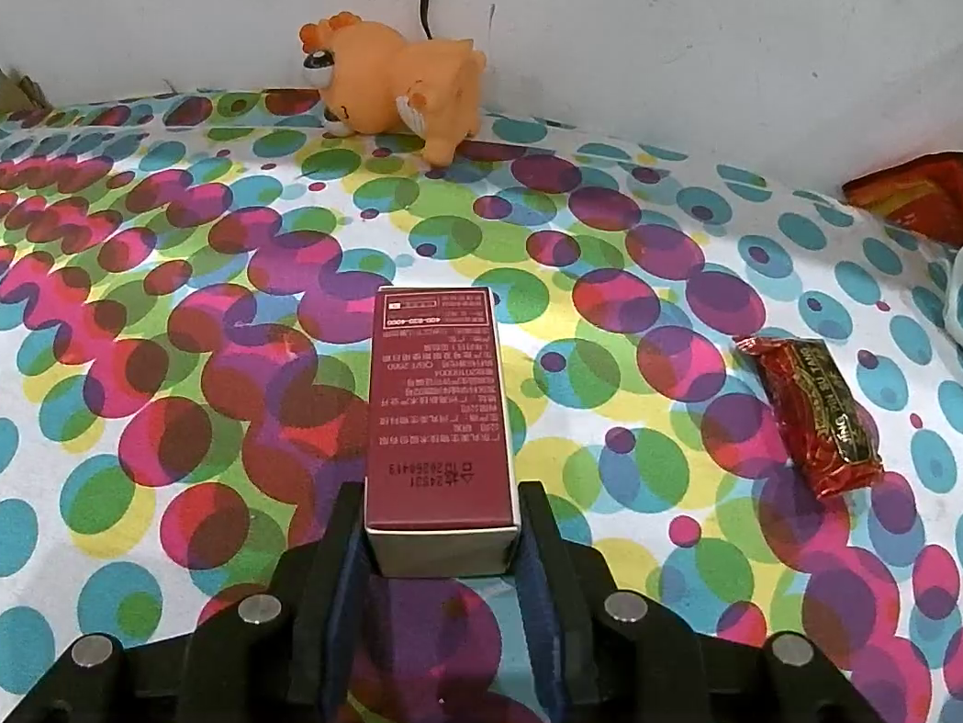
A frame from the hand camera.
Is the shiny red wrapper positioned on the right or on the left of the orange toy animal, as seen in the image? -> right
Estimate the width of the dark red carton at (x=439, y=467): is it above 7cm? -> No
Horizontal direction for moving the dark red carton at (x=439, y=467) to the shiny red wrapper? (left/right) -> right
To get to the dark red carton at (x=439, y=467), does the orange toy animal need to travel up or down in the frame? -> down
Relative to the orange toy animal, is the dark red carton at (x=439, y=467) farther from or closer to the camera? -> closer
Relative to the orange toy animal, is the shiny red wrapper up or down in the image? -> down
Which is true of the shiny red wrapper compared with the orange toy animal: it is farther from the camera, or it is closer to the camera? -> closer
